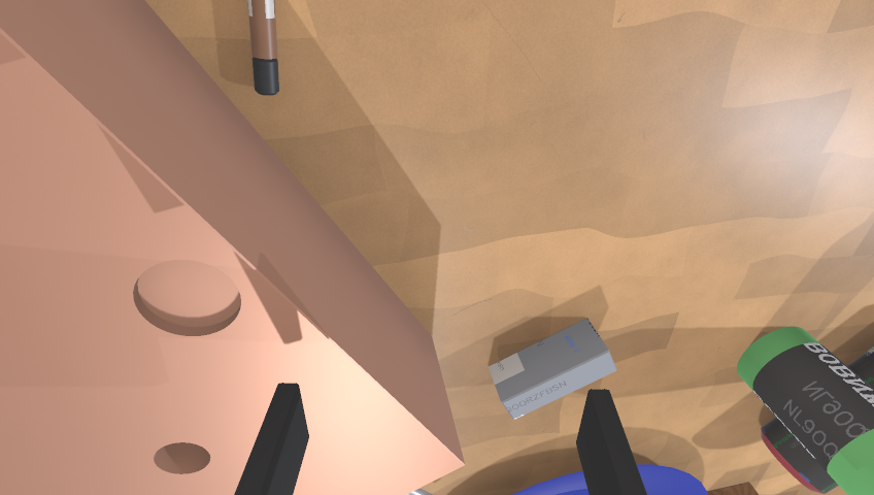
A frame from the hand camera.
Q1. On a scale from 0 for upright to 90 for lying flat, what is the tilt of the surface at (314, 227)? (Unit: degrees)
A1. 0

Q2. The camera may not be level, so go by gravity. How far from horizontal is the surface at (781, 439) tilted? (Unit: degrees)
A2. 82

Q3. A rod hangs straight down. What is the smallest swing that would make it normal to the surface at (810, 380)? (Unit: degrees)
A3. 90

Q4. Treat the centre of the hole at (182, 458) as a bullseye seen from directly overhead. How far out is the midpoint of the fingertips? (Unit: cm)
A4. 9.1

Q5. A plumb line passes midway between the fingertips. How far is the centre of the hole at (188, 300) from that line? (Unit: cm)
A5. 6.9

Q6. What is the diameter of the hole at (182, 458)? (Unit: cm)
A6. 1.7

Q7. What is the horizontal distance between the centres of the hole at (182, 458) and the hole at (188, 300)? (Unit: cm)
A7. 6.8

